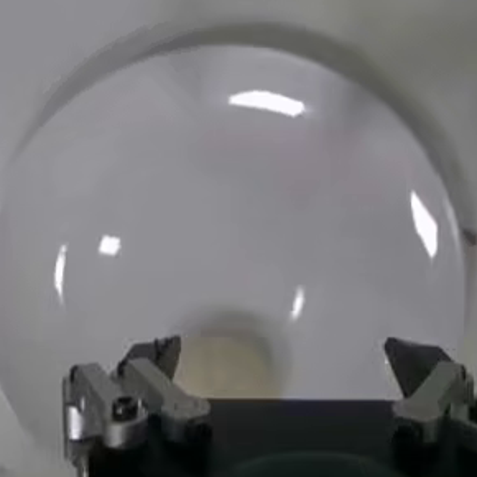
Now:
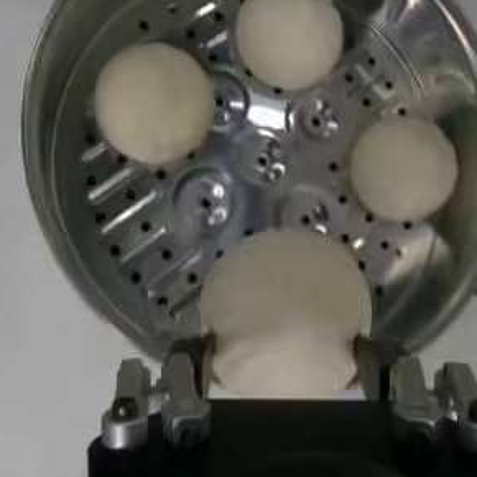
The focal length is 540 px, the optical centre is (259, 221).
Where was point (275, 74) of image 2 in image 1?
out of view
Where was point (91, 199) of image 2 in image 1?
out of view
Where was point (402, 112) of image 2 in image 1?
out of view
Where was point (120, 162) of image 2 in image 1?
out of view
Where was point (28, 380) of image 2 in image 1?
out of view
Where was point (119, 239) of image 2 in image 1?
out of view
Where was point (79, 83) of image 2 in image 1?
out of view
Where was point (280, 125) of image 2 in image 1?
out of view
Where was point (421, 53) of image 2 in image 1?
out of view
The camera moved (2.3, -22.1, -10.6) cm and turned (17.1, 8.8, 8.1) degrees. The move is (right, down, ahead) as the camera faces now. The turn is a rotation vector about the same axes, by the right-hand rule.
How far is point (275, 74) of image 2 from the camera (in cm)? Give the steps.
Same point in image 1: out of view, so can't triangulate
Estimated depth ≈ 37.6 cm
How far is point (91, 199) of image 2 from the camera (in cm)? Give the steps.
Same point in image 1: out of view, so can't triangulate
Estimated depth ≈ 34.9 cm
